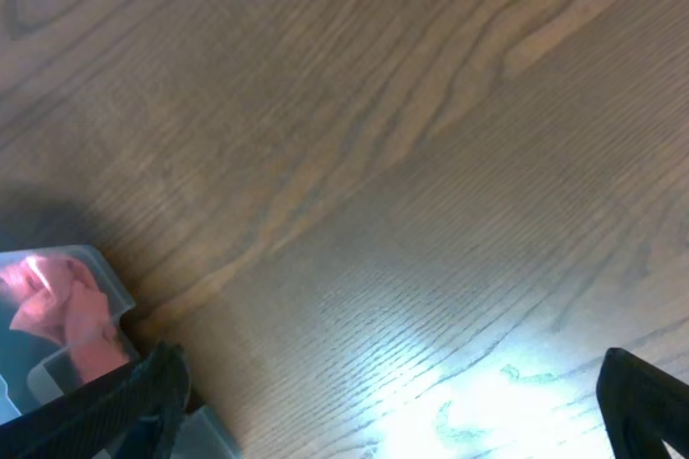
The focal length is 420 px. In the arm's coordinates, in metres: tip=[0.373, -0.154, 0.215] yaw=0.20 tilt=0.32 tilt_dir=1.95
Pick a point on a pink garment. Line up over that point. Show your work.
Pink garment: at (49, 284)
Where the gripper would land: (411, 241)
Offset right in the picture ≈ -0.250 m
Offset up in the picture ≈ -0.028 m
Picture right, in the arm's axes = (cos(yaw), sin(yaw)) = (cos(0.20), sin(0.20)) = (0.980, 0.199)
Picture up, in the arm's axes = (-sin(yaw), cos(yaw)) = (-0.199, 0.980)
Move = offset right × picture right + offset up × picture up = -0.250 × (0.980, 0.199) + (-0.028) × (-0.199, 0.980) = (-0.239, -0.077) m
Target = tip + move = (0.373, -0.154) + (-0.239, -0.077) = (0.134, -0.231) m
Length of the move = √((-0.239)² + (-0.077)²) = 0.251 m
Lined up already (within 0.02 m)? 0.251 ≥ 0.02, so no
